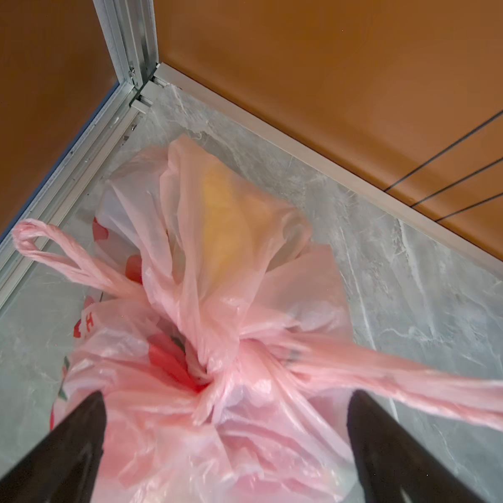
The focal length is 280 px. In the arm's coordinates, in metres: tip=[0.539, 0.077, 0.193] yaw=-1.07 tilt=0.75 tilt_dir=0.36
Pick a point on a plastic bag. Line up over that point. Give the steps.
Plastic bag: at (229, 269)
Going straight down, the gripper lands at: (211, 380)
Offset right in the picture ≈ 0.010 m
Offset up in the picture ≈ 0.056 m
Picture right, in the arm's axes = (cos(yaw), sin(yaw)) = (cos(-1.07), sin(-1.07)) = (0.480, -0.877)
Picture up, in the arm's axes = (-sin(yaw), cos(yaw)) = (0.877, 0.480)
Move = offset right × picture right + offset up × picture up = 0.010 × (0.480, -0.877) + 0.056 × (0.877, 0.480) = (0.054, 0.018) m
Goal = tip + move = (0.539, 0.077) + (0.054, 0.018) = (0.593, 0.095) m
Distance to move = √(0.054² + 0.018²) = 0.057 m
Already lined up (within 0.02 m)? 0.057 ≥ 0.02, so no
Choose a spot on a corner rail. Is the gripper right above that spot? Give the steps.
Corner rail: at (136, 43)
Going straight down, the gripper lands at: (211, 380)
Offset right in the picture ≈ -0.078 m
Offset up in the picture ≈ 0.311 m
Picture right, in the arm's axes = (cos(yaw), sin(yaw)) = (cos(-1.07), sin(-1.07)) = (0.480, -0.877)
Picture up, in the arm's axes = (-sin(yaw), cos(yaw)) = (0.877, 0.480)
Move = offset right × picture right + offset up × picture up = -0.078 × (0.480, -0.877) + 0.311 × (0.877, 0.480) = (0.235, 0.218) m
Goal = tip + move = (0.539, 0.077) + (0.235, 0.218) = (0.774, 0.295) m
Distance to move = √(0.235² + 0.218²) = 0.321 m
Lined up (within 0.02 m)? 0.321 ≥ 0.02, so no
